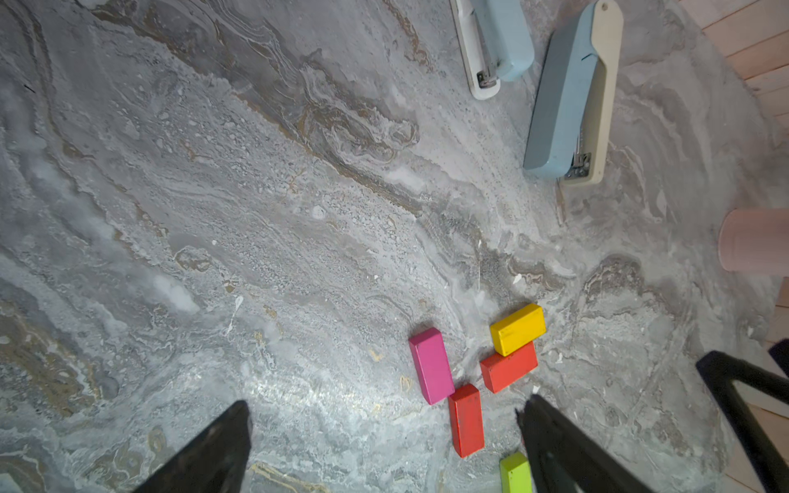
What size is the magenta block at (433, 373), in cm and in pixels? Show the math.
True size ≈ 6.3 cm
Opposite edges: (423, 332), (441, 400)
Size in the image = √((441 − 423)² + (400 − 332)²) = 70 px
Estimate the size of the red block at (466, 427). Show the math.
True size ≈ 6.4 cm
Opposite edges: (463, 386), (469, 454)
Size in the image = √((469 − 463)² + (454 − 386)²) = 68 px
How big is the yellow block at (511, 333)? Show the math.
True size ≈ 6.0 cm
Opposite edges: (494, 343), (543, 316)
Size in the image = √((543 − 494)² + (343 − 316)²) = 56 px
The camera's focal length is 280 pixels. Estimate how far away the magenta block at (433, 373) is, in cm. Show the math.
Distance = focal length × true size ÷ size in the image = 280 × 6.3 ÷ 70 = 25.2 cm
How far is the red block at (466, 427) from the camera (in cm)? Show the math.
Distance = focal length × true size ÷ size in the image = 280 × 6.4 ÷ 68 = 26.4 cm
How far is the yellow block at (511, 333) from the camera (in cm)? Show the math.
Distance = focal length × true size ÷ size in the image = 280 × 6.0 ÷ 56 = 30.0 cm
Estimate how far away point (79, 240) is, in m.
0.173
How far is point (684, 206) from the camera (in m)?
0.372
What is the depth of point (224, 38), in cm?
18.8
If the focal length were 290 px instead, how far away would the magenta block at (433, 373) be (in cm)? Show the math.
Distance = focal length × true size ÷ size in the image = 290 × 6.3 ÷ 70 = 26.1 cm
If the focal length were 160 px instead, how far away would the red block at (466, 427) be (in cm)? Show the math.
Distance = focal length × true size ÷ size in the image = 160 × 6.4 ÷ 68 = 15.1 cm
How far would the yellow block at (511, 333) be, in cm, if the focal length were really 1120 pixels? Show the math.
Distance = focal length × true size ÷ size in the image = 1120 × 6.0 ÷ 56 = 120.0 cm
